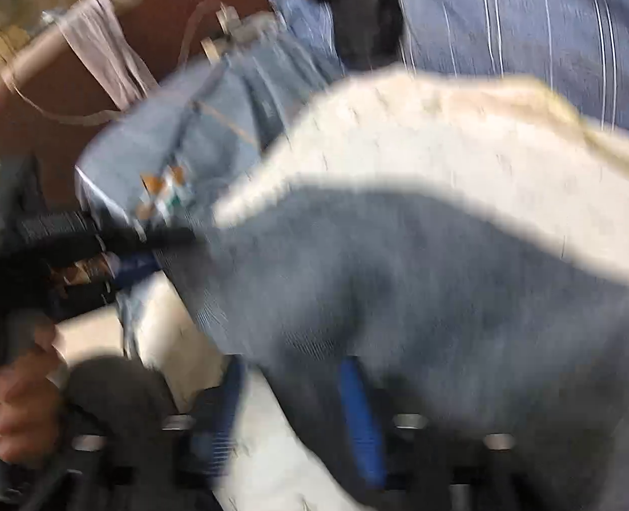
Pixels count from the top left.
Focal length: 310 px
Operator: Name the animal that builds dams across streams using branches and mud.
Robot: The beaver
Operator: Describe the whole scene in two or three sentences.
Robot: A blurry close view shows a large piece of dark grey-blue fabric in front of a black gripper, with a cream patterned cloth beneath it. More blue fabric lies at the top, some of it striped, and a pale cloth hangs over something at the upper left. Part of a person's hand is visible at the left edge.
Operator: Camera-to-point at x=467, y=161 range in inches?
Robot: 10.2
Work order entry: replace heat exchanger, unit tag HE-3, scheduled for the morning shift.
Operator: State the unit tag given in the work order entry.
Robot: HE-3
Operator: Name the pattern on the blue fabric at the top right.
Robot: Thin pale stripes
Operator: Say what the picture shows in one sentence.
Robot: The picture shows a black gripper with blue strips near a dark grey-blue cloth, with other fabrics spread around it.
